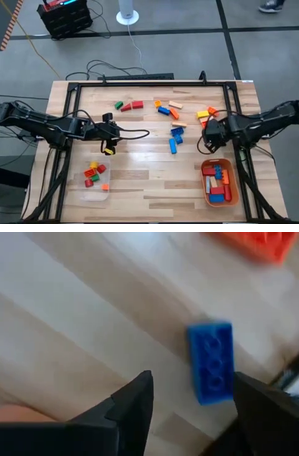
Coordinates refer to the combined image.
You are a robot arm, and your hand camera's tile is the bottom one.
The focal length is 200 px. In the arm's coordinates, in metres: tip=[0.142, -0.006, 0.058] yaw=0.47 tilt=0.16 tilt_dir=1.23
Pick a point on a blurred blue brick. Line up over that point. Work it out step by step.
Blurred blue brick: pixel (211, 361)
Going straight down, the gripper lands at: (178, 345)
Gap right in the picture ≈ 0.025 m
Gap up in the picture ≈ -0.009 m
Picture right, in the arm's axes = (cos(yaw), sin(yaw)) = (cos(0.47), sin(0.47)) = (0.892, 0.453)
Picture up, in the arm's axes = (-sin(yaw), cos(yaw)) = (-0.453, 0.892)
Move = gap right · picture right + gap up · picture up = 0.025 · (0.892, 0.453) + (-0.009) · (-0.453, 0.892) = (0.026, 0.003) m
New position = tip + move = (0.142, -0.006) + (0.026, 0.003) = (0.168, -0.003) m
Distance to move = √(0.026² + 0.003²) = 0.026 m
Lined up to begin with (within 0.02 m)? 0.026 ≥ 0.02, so no
